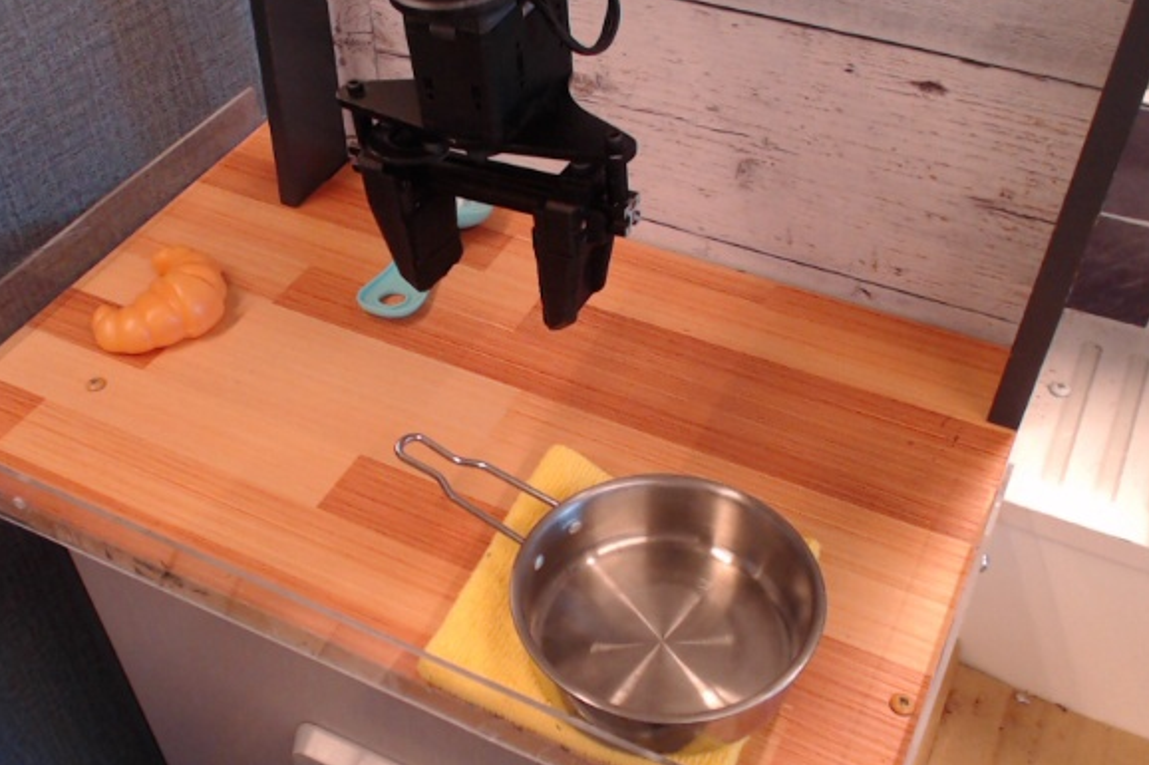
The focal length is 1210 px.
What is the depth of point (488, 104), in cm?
34.1
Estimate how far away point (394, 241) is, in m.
0.398
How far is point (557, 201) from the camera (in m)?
0.351
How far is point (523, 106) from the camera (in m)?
0.354
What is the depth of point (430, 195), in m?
0.403
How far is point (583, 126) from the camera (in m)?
0.351
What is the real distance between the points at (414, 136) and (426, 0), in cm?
7.1
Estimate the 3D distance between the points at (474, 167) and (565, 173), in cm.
3.5
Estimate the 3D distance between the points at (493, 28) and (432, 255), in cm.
9.9
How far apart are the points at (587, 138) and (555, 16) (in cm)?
4.0
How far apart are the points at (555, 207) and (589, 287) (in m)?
0.048
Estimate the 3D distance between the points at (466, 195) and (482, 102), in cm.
4.3
